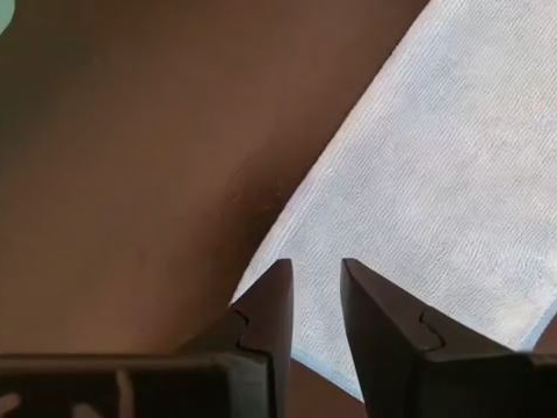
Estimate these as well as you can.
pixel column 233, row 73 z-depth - 19 cm
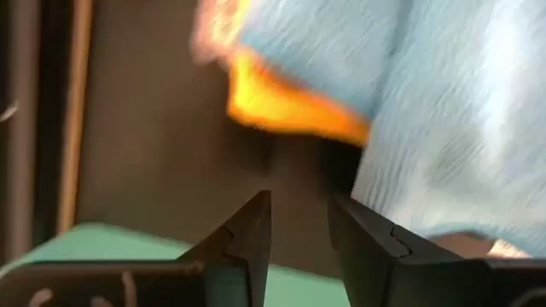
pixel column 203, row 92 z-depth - 11 cm
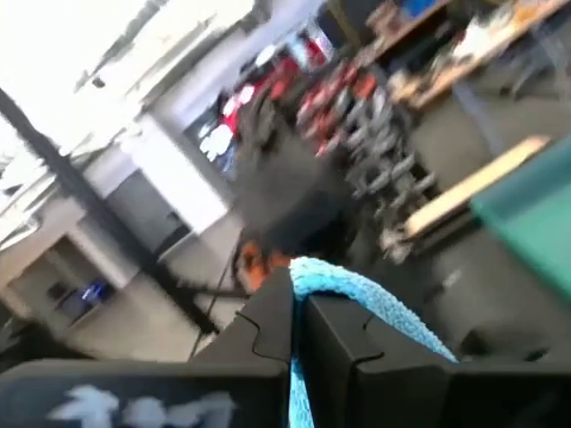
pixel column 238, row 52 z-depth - 446 cm
